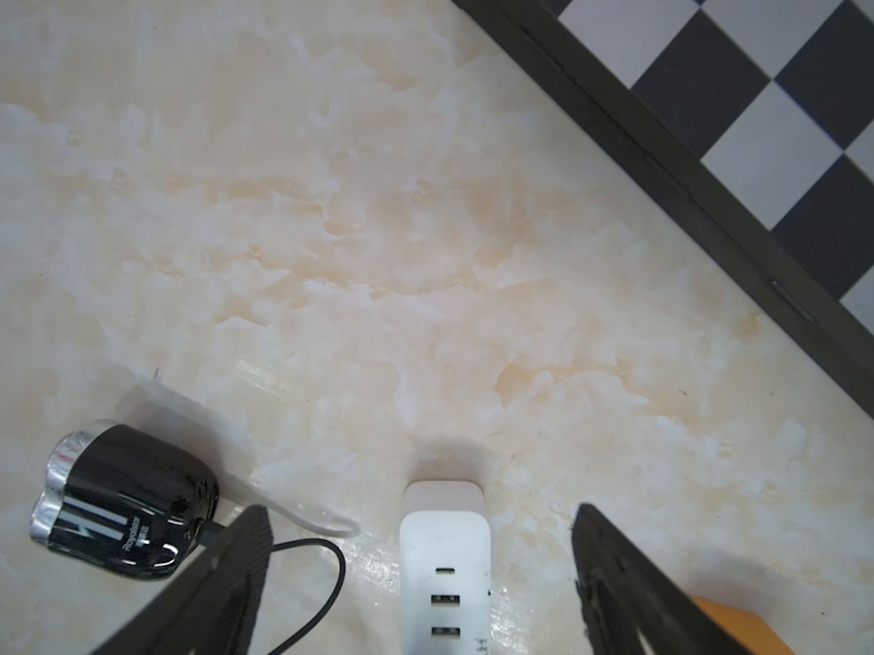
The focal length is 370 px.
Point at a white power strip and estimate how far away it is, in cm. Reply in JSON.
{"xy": [443, 535], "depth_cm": 15.8}
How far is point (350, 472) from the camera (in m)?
0.18
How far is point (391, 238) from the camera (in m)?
0.18
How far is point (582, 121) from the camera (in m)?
0.17
